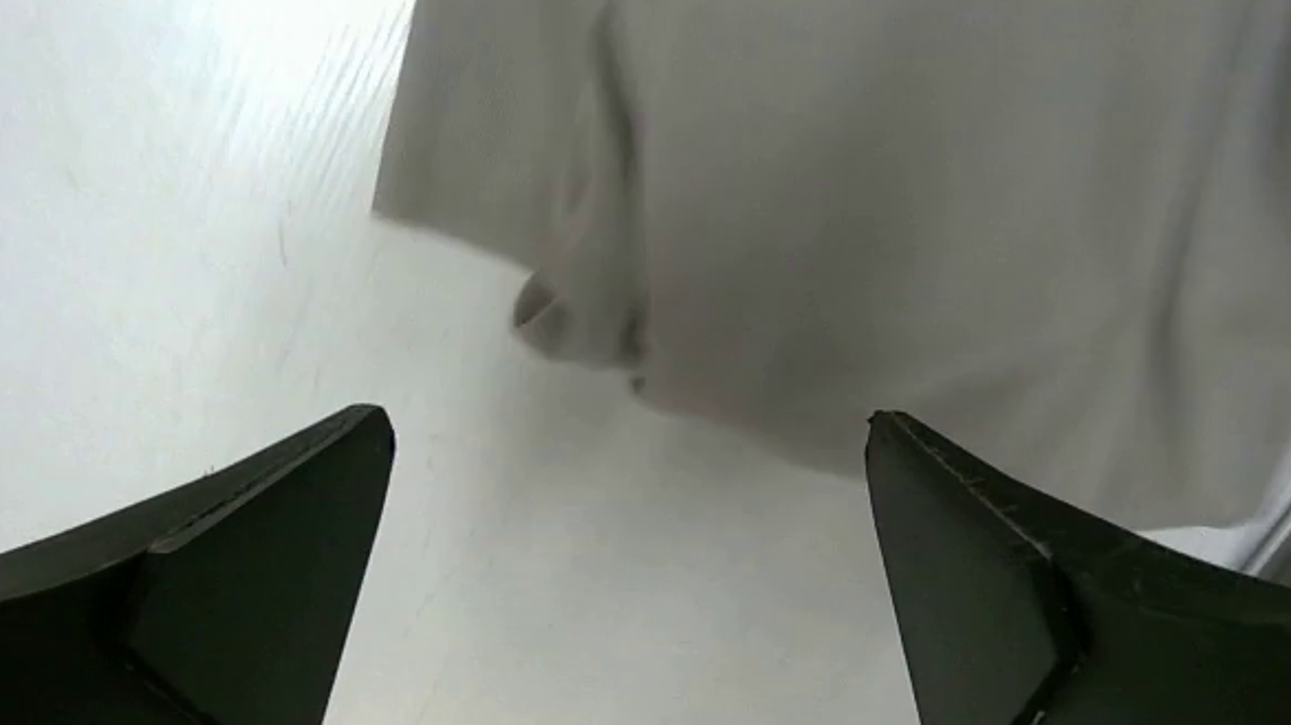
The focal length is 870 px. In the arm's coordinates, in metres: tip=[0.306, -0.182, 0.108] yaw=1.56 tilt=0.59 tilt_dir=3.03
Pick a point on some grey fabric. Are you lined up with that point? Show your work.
Grey fabric: at (939, 109)
Spot straight below the gripper: (615, 291)
Offset right in the picture ≈ 0.087 m
Offset up in the picture ≈ 0.050 m
Picture right, in the arm's axes = (cos(yaw), sin(yaw)) = (cos(1.56), sin(1.56)) = (0.011, 1.000)
Picture up, in the arm's axes = (-sin(yaw), cos(yaw)) = (-1.000, 0.011)
Move = offset right × picture right + offset up × picture up = 0.087 × (0.011, 1.000) + 0.050 × (-1.000, 0.011) = (-0.049, 0.088) m
Goal = tip + move = (0.306, -0.182) + (-0.049, 0.088) = (0.257, -0.094) m
Length of the move = √((-0.049)² + 0.088²) = 0.101 m
Lined up (within 0.02 m)? 0.101 ≥ 0.02, so no
